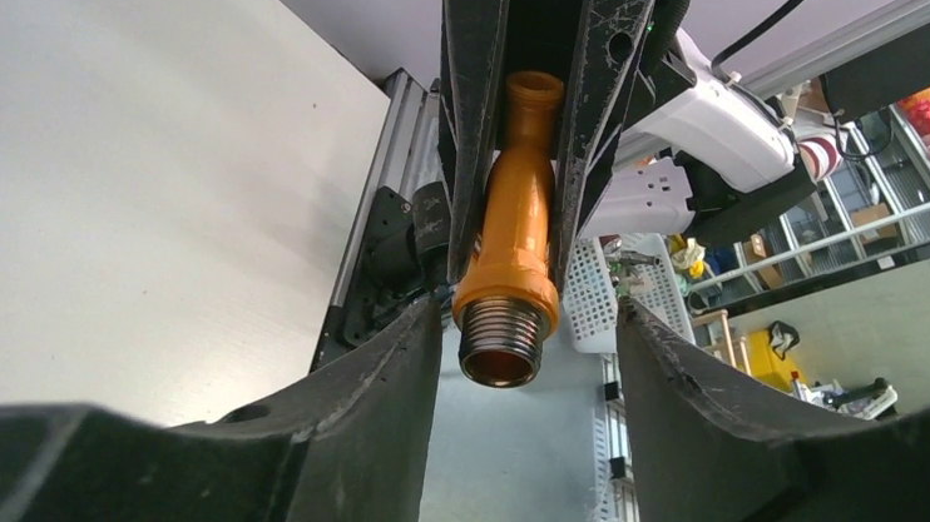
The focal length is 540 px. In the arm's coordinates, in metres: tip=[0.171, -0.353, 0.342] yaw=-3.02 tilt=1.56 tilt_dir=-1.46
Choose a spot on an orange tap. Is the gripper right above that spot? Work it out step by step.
Orange tap: at (506, 313)
Going straight down, the gripper lands at: (68, 498)
Gap right in the picture ≈ -0.016 m, ignoring height (the point only appears right of the landing spot because of the viewpoint)
Gap up in the picture ≈ -0.012 m, ignoring height (the point only appears above the landing spot because of the viewpoint)
Picture right, in the arm's axes = (cos(yaw), sin(yaw)) = (cos(-3.02), sin(-3.02)) = (-0.993, -0.121)
Picture up, in the arm's axes = (-sin(yaw), cos(yaw)) = (0.121, -0.993)
Move = gap right * picture right + gap up * picture up = -0.016 * (-0.993, -0.121) + (-0.012) * (0.121, -0.993) = (0.014, 0.014) m
New position = tip + move = (0.171, -0.353) + (0.014, 0.014) = (0.185, -0.339) m
Distance to move = sqrt(0.014^2 + 0.014^2) = 0.01980 m
Lined up (within 0.02 m)? 0.01980 < 0.02, so yes
